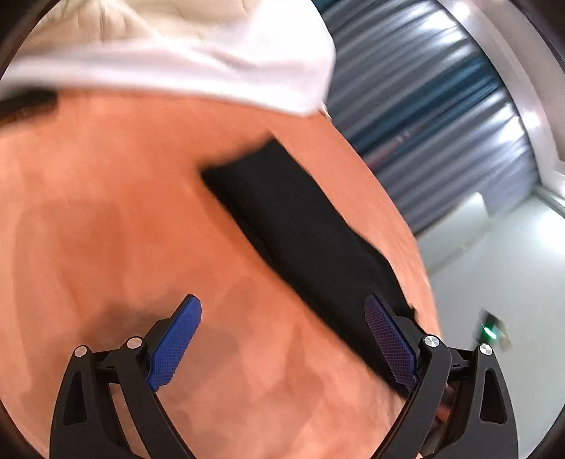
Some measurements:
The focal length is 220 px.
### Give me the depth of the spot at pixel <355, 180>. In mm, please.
about 759 mm

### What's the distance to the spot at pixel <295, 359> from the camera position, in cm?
about 15.8 cm

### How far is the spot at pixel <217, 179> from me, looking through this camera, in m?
about 0.195 m

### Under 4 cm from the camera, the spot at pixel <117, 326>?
no

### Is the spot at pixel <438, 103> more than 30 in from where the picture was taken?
yes

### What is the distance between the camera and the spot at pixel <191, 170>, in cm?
about 18.2 cm

